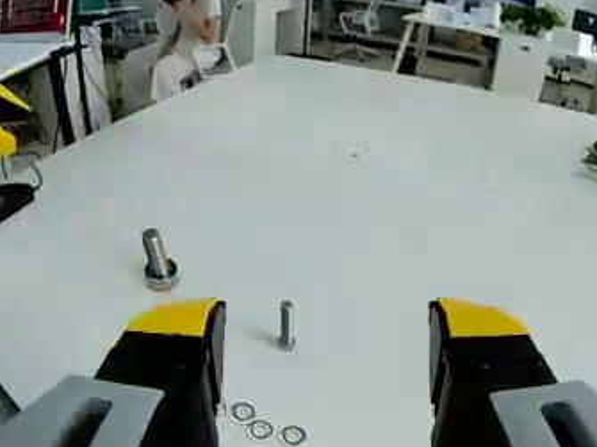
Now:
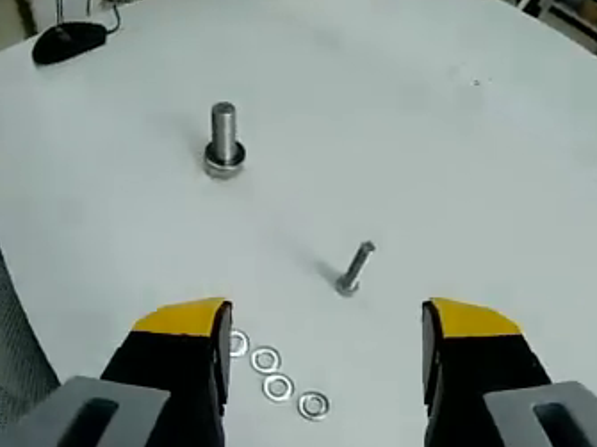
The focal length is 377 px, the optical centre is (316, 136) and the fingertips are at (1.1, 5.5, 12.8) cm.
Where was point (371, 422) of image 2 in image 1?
[346, 438]
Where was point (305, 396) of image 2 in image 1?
[284, 431]
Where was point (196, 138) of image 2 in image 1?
[134, 262]
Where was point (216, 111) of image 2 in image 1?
[146, 237]
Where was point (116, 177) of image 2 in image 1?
[79, 307]
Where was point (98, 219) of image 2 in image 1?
[75, 343]
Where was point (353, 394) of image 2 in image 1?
[322, 421]
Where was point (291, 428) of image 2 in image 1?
out of view
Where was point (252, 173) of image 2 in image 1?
[185, 280]
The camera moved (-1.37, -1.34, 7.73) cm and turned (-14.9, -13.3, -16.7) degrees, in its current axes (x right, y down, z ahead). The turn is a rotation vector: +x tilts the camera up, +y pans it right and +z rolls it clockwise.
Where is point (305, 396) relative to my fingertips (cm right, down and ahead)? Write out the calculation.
Match in image 1: (284, 431)
Lens distortion: too large to triangulate
Estimated depth: about 19.7 cm
Right of the camera: about -0.7 cm
Down from the camera: about 16.4 cm
Offset = (right, down, depth) - fingertips = (-0.7, 16.4, 19.7) - (1.1, 5.5, 12.8) = (-1.8, 10.9, 6.9) cm
Is that point where the fingertips would close? no
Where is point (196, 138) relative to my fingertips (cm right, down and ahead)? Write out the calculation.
Match in image 1: (134, 262)
Lens distortion: too large to triangulate
Estimated depth: about 35.4 cm
Right of the camera: about -11.7 cm
Down from the camera: about 0.1 cm
Offset = (right, down, depth) - fingertips = (-11.7, 0.1, 35.4) - (1.1, 5.5, 12.8) = (-12.8, -5.4, 22.6) cm
Is that point where the fingertips would close? no
